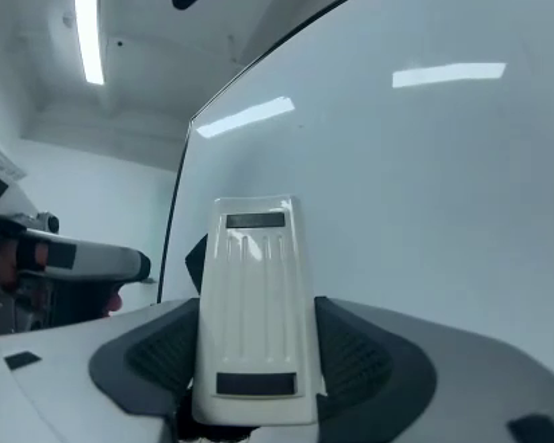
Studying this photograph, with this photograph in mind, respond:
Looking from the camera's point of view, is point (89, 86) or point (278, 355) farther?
point (89, 86)

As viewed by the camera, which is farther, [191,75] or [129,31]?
[191,75]

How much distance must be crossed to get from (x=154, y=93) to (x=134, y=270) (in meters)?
2.862

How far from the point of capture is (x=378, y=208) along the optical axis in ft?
0.572

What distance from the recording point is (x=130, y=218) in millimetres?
2086

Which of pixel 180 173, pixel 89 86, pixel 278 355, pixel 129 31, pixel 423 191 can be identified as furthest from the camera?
pixel 89 86

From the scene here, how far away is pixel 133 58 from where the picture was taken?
1.469 meters

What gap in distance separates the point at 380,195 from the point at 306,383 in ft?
0.516

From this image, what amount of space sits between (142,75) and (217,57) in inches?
37.64

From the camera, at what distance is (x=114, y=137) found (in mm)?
2060

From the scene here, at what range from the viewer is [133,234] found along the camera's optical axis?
2.078m

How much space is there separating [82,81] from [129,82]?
0.670 meters

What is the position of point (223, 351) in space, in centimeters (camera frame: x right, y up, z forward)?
(-2.2, -5.7, 7.9)

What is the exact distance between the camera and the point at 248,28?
4.723ft

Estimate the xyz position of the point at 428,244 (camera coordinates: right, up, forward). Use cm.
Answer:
(11.8, -2.0, 14.2)

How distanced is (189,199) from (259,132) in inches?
9.66

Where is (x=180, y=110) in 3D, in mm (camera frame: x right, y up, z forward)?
(-1321, 1531, 2372)

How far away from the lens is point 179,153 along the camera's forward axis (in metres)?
2.511

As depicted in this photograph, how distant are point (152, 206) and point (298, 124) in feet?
8.311

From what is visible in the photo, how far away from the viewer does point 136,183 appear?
216.7 centimetres

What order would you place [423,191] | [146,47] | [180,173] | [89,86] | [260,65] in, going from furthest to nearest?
[89,86]
[146,47]
[180,173]
[260,65]
[423,191]

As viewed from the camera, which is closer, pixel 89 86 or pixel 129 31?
pixel 129 31

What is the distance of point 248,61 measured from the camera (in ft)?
5.902
